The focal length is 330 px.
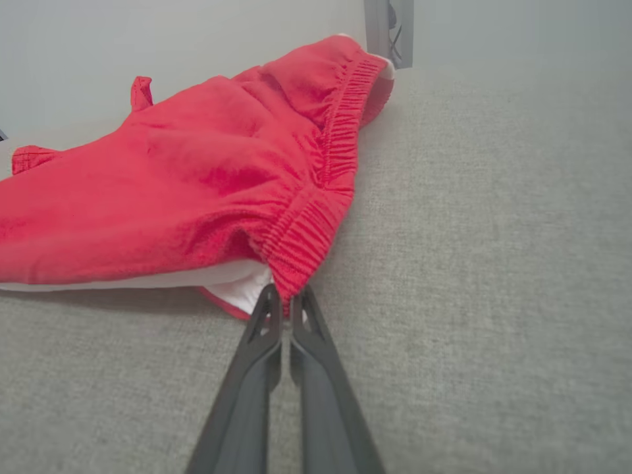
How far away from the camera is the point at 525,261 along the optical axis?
0.124 meters

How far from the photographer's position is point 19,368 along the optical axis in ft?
0.416

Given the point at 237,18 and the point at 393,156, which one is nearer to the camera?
the point at 393,156

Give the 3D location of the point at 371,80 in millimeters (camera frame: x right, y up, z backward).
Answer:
(28, 81, -179)

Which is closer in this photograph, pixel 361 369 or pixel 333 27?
pixel 361 369

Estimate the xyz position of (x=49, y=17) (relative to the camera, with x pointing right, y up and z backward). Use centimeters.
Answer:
(-51.1, 42.7, -58.6)

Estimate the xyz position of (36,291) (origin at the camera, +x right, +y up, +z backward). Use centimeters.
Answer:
(-15.2, -2.9, -15.8)

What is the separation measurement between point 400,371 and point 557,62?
0.857 ft

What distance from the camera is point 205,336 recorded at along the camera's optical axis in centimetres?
12.1

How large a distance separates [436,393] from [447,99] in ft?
0.642

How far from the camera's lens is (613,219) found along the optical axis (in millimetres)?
132

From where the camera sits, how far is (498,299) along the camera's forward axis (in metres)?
0.114

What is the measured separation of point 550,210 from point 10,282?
0.866ft

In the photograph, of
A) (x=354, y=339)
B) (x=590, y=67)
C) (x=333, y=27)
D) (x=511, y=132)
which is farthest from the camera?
(x=333, y=27)

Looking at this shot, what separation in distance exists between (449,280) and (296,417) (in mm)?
72

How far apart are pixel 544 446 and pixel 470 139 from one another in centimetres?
15.0

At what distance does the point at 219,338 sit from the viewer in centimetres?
12.0

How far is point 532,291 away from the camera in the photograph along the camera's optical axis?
0.115 meters

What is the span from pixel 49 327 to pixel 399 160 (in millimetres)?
197

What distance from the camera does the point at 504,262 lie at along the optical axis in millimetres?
125

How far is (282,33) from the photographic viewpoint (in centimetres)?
55.9

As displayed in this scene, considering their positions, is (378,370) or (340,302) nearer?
(378,370)

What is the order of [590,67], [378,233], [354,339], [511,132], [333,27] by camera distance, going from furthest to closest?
1. [333,27]
2. [590,67]
3. [511,132]
4. [378,233]
5. [354,339]
